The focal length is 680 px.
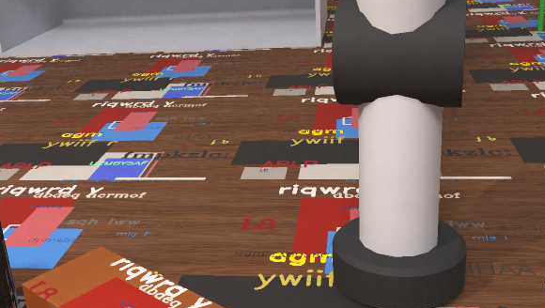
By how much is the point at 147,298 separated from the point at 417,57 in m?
0.213

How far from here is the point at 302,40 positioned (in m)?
1.304

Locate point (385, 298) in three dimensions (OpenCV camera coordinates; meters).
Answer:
(0.078, 0.099, 0.472)

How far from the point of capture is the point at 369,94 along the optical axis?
17.47 inches

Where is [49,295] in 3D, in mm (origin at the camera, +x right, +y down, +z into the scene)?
(-124, 79, 377)

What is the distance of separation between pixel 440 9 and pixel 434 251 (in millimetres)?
170

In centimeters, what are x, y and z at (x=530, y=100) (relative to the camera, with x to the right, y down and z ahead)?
(33.7, -6.9, 90.9)

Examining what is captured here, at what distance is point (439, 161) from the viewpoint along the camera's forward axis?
0.469m

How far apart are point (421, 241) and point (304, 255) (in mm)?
112

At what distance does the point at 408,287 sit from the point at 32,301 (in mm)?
243

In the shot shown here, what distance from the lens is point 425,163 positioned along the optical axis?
459mm

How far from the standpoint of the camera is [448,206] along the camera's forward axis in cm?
63.1

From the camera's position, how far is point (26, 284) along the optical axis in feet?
1.274

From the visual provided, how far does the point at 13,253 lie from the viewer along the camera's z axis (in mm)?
587

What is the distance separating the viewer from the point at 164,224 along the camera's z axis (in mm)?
623

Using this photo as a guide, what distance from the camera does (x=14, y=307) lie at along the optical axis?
1.614ft
